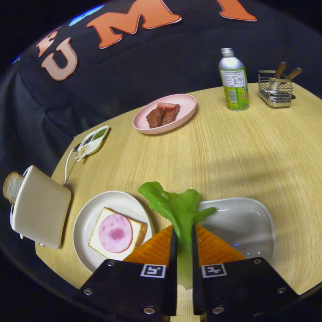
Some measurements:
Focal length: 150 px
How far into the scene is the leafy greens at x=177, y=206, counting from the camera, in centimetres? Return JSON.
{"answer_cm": 16.1}
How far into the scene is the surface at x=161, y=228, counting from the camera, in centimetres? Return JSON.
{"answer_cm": 21.1}
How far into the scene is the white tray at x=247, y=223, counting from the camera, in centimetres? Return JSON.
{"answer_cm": 15.0}
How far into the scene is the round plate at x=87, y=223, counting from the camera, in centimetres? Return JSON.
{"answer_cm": 26.8}
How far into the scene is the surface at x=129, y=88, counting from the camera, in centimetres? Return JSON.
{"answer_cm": 62.3}
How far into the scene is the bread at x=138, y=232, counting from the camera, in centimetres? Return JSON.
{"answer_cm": 19.6}
